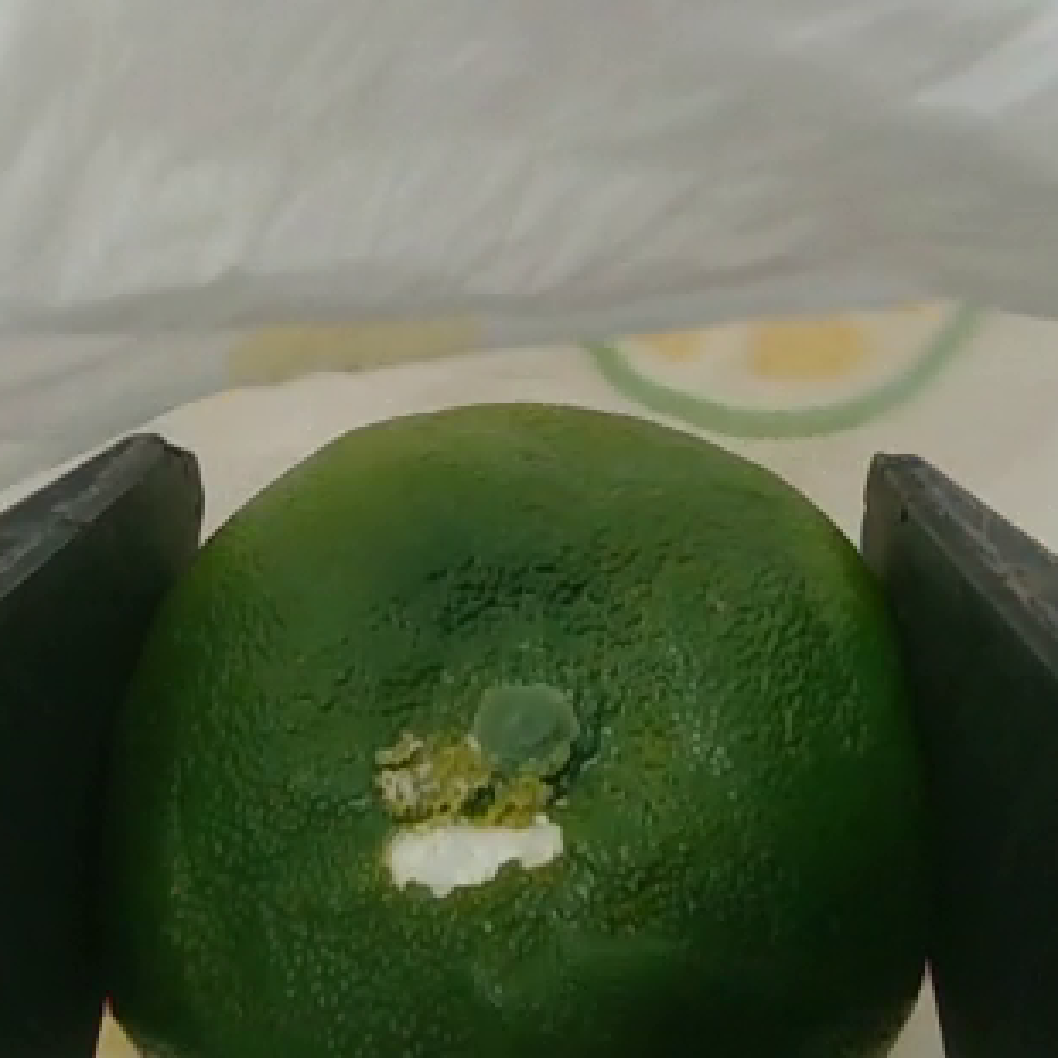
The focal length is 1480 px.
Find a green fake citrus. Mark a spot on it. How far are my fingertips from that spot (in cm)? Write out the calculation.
Where the fingertips would meet: pixel (524, 480), depth ≈ 14.9 cm
Green fake citrus: pixel (517, 773), depth ≈ 10.3 cm
Forward = object depth - fingertip depth = 10.3 - 14.9 = -4.6 cm
Right of the fingertips ≈ 0.1 cm
Down from the fingertips ≈ 1.5 cm
Distance = √(forward² + right² + down²) = √((-4.6)² + 0.1² + 1.5²) = 4.8 cm
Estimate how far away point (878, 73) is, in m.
0.24
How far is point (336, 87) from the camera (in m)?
0.24
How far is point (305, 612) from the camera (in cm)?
11.1
